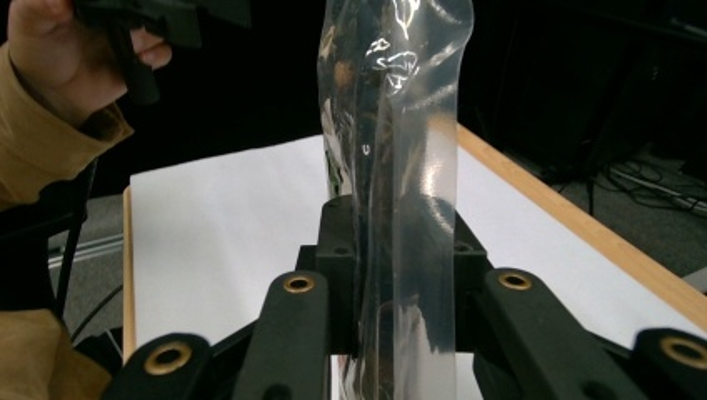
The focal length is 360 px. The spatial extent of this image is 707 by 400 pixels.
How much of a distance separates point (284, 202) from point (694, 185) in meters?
2.04

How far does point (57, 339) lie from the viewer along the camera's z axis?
32.2cm

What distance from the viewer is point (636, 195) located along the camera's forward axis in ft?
5.28

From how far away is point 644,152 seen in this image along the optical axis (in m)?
1.87

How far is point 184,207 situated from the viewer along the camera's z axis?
482 millimetres

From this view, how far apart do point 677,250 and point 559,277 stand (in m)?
1.39

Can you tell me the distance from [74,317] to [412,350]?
4.465ft

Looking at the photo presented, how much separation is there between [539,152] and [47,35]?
68.33 inches

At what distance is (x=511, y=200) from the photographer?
20.00 inches

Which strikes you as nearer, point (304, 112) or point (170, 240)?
point (170, 240)

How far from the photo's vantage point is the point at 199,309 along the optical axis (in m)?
0.37

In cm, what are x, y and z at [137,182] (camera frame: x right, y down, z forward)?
(-31.2, -2.6, 52.2)

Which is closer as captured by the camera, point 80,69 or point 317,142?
point 80,69

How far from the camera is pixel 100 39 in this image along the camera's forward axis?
0.28 meters

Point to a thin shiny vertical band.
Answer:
(401, 167)

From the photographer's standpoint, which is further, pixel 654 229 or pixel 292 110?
pixel 654 229

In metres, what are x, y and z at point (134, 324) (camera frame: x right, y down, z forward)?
(-0.220, 0.125, 0.362)

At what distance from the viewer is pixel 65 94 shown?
0.950 feet
